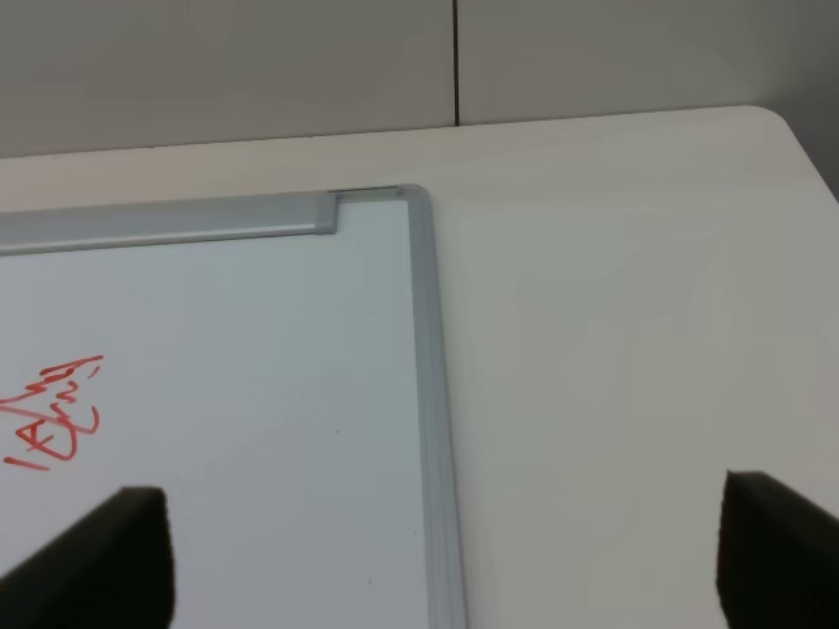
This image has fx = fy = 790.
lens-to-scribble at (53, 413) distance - 19 inches
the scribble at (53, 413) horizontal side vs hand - left
